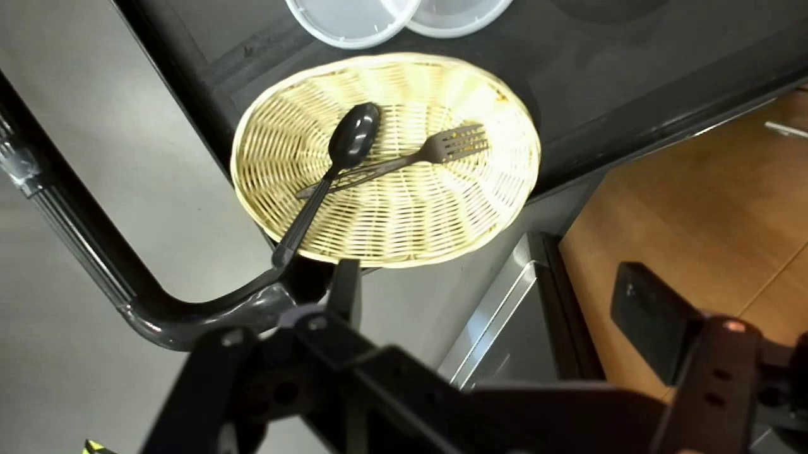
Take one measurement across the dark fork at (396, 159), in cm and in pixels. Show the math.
Actual size ≈ 12.8 cm
Edge pixels: (337, 175), (484, 136)
Size in pixels = √((484 - 337)² + (175 - 136)²) = 152 px
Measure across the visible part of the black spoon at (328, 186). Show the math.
Actual size ≈ 13.7 cm
Edge pixels: (298, 247), (371, 103)
Size in pixels = √((371 - 298)² + (247 - 103)²) = 161 px
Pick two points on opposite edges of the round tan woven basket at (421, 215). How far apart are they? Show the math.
Actual size ≈ 16.8 cm
Edge pixels: (381, 54), (390, 267)
Size in pixels = √((390 - 381)² + (267 - 54)²) = 213 px
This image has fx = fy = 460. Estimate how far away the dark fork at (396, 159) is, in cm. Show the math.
Distance = focal length · actual size / size in pixels = 460 · 12.8 / 152 = 38.7 cm
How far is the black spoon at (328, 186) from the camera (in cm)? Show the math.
Distance = focal length · actual size / size in pixels = 460 · 13.7 / 161 = 39.1 cm
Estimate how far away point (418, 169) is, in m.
0.402
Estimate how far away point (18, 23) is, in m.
1.300
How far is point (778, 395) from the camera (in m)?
0.112
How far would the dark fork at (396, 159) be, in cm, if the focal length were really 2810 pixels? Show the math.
Distance = focal length · actual size / size in pixels = 2810 · 12.8 / 152 = 236.6 cm
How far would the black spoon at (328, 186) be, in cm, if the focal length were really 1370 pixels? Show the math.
Distance = focal length · actual size / size in pixels = 1370 · 13.7 / 161 = 116.6 cm
